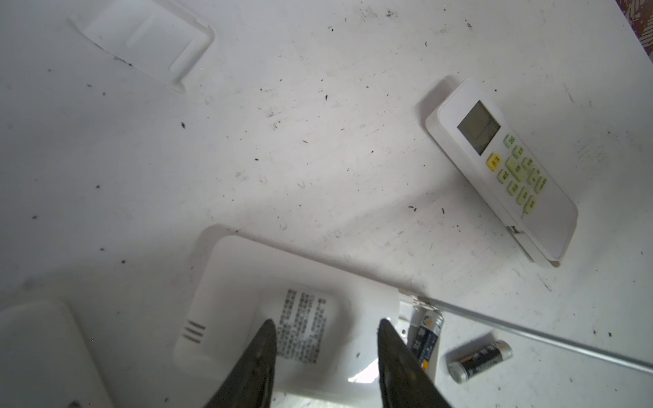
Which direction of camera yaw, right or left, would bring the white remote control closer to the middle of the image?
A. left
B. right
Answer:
B
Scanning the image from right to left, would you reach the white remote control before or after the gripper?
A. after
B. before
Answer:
B
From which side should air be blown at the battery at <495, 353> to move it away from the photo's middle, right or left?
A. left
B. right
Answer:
A
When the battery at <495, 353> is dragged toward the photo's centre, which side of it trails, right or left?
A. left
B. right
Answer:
B
